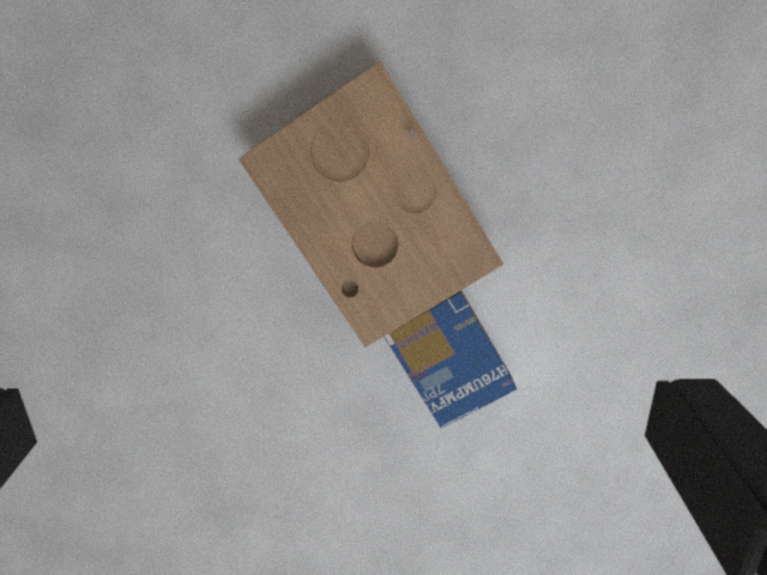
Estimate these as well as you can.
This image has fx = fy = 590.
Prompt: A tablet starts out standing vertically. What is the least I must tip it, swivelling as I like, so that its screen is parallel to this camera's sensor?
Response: 77 deg

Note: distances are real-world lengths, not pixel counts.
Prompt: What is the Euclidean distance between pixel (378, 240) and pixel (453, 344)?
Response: 111 mm

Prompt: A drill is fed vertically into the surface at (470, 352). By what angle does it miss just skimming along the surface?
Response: 90 deg

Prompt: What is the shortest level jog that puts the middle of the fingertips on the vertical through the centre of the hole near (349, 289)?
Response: 70 mm

